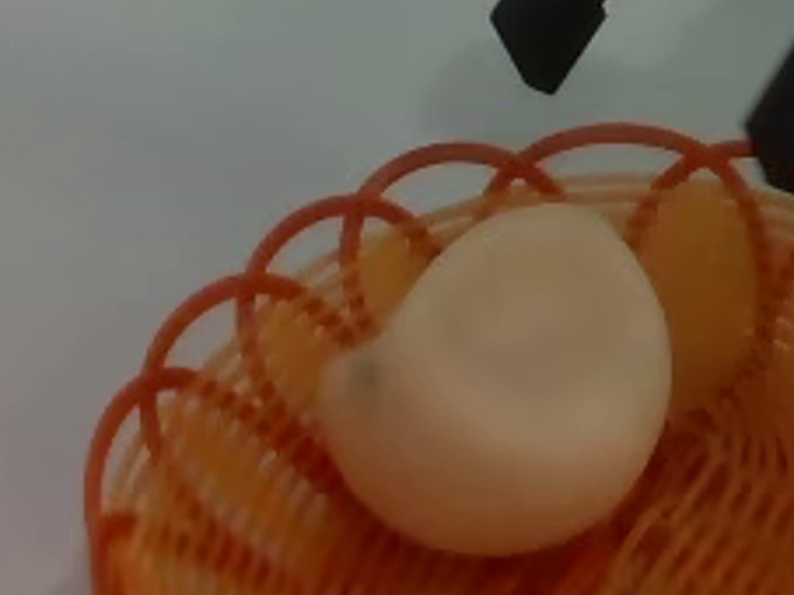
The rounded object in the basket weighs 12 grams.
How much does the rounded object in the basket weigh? It weighs 12 grams.
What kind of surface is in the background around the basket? A plain, pale grey surface
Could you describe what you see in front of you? I see a cream-coloured, rounded object with a small pointed end sitting in an orange-red woven basket with a looped rim. The basket is against a plain pale grey surface. Dark tips, probably my gripper's, show at the top and right edges.
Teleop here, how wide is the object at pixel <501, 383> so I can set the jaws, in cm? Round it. 7
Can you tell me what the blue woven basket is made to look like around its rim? The basket is orange-red rather than blue, and its rim has overlapping loops.
